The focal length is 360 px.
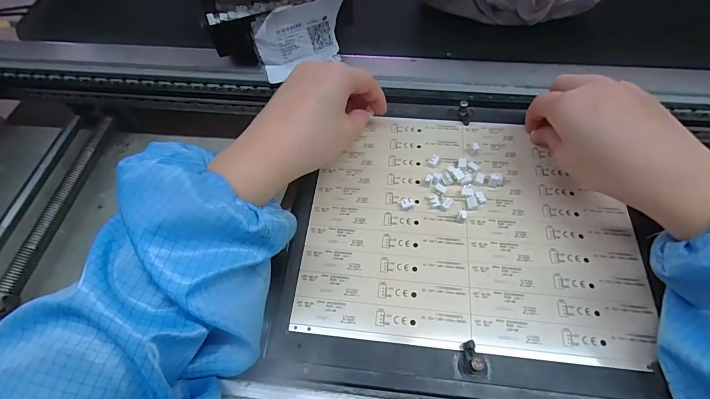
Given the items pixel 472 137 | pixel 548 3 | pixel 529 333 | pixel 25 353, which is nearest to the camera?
pixel 25 353

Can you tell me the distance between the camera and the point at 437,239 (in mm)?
291

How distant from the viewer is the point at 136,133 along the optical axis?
1.642 ft

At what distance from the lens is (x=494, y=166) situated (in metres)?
0.323

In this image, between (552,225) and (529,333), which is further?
(552,225)

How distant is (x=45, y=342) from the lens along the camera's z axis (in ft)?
0.590

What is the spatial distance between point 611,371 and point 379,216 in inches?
7.55

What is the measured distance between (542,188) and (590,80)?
0.300ft

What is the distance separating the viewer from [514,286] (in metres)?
0.271

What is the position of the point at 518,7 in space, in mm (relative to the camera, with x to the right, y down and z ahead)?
(176, -207, 386)

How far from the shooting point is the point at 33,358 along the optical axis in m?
0.177

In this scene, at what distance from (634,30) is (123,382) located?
0.736 metres

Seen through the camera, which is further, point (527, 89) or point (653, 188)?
point (527, 89)

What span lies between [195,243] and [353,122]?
0.477 feet

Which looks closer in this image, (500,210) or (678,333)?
(678,333)

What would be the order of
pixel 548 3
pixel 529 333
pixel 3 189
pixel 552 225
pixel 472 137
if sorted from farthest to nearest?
pixel 3 189
pixel 548 3
pixel 472 137
pixel 552 225
pixel 529 333

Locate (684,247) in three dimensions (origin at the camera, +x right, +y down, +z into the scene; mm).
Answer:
(192, 28, 210)

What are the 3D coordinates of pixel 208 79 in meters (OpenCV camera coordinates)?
(-0.160, -0.132, 0.393)

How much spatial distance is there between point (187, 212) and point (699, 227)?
0.948 feet

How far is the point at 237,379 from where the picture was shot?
243 millimetres

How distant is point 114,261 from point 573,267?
1.019ft

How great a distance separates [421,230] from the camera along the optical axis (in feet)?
0.969

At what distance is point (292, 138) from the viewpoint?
0.237 meters
